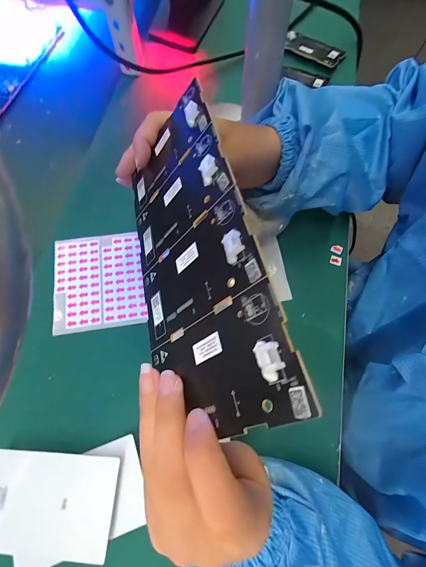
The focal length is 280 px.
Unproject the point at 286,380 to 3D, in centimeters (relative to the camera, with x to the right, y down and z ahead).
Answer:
(2.8, 3.8, 10.6)

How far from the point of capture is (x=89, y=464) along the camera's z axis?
22.9cm

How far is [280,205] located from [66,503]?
30.8cm

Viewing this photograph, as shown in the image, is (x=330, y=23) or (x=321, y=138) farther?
(x=330, y=23)

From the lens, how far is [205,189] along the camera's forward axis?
0.540ft

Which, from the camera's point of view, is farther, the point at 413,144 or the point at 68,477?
the point at 413,144

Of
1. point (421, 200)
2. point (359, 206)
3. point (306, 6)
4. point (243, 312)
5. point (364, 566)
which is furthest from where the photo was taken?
point (306, 6)

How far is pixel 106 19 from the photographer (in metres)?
0.348

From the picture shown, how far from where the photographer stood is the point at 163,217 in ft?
0.646

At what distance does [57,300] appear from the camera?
296 millimetres

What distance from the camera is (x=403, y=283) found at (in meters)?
0.247

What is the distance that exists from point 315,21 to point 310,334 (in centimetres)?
47.6

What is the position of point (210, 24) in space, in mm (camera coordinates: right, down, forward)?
(-5, -510, 543)

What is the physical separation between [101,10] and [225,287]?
16.62 inches

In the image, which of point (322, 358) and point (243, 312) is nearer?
point (243, 312)

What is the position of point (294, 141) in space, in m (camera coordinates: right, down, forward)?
(0.070, -0.121, 0.236)

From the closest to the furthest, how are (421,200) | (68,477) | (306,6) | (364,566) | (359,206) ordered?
(364,566), (68,477), (421,200), (359,206), (306,6)

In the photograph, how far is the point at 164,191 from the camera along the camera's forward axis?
20.4 cm

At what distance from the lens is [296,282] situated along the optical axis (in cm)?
30.8

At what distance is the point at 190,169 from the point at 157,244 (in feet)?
0.182

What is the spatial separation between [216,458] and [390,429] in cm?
20.0

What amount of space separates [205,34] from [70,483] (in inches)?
30.64

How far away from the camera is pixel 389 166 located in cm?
29.8
